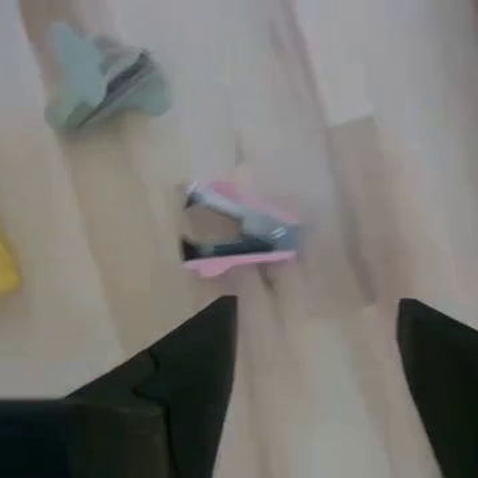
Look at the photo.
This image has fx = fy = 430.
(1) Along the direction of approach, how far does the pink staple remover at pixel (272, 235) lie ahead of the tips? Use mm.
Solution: About 95 mm
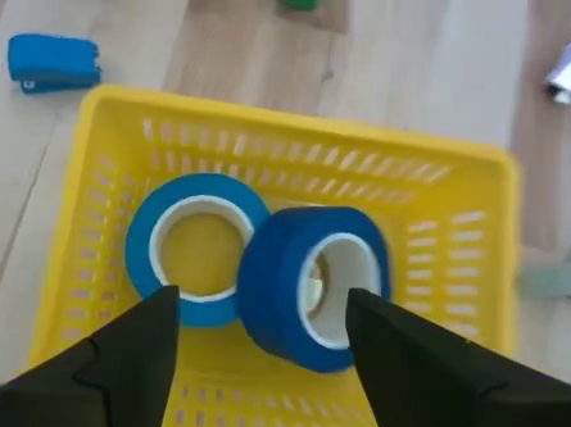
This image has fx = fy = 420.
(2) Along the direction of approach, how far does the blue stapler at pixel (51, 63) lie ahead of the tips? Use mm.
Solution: About 101 mm
